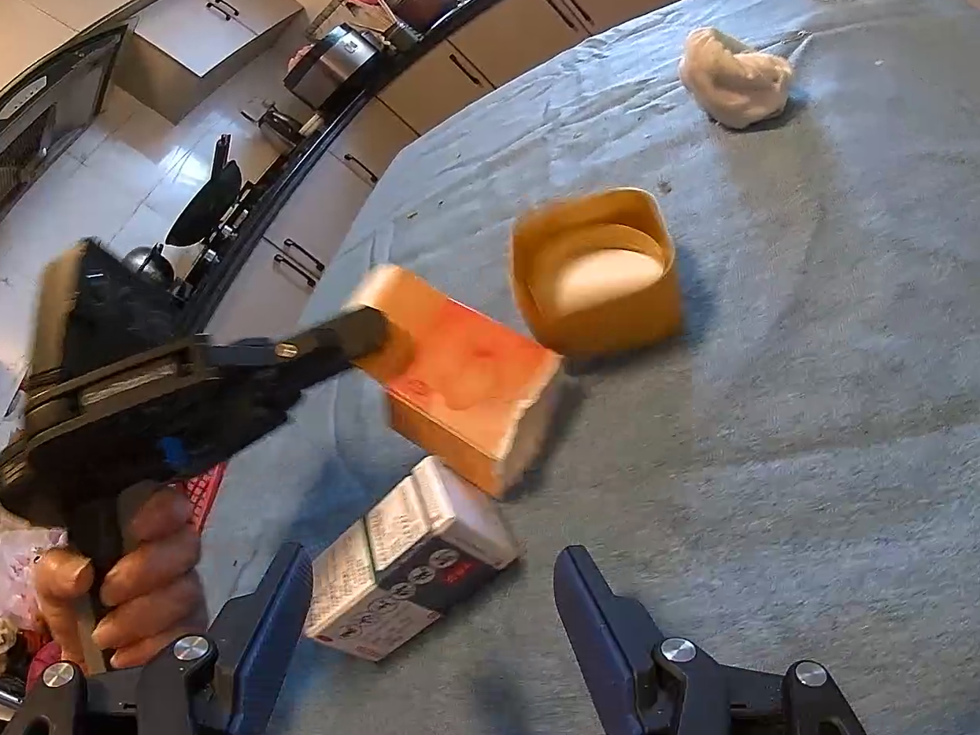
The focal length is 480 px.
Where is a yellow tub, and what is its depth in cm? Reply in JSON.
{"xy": [598, 277], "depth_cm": 16.9}
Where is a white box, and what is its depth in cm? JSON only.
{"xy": [417, 560], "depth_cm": 15.2}
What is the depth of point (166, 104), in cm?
129.4
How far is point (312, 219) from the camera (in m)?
1.189
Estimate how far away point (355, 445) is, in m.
0.281
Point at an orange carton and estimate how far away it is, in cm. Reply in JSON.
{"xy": [480, 403], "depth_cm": 17.6}
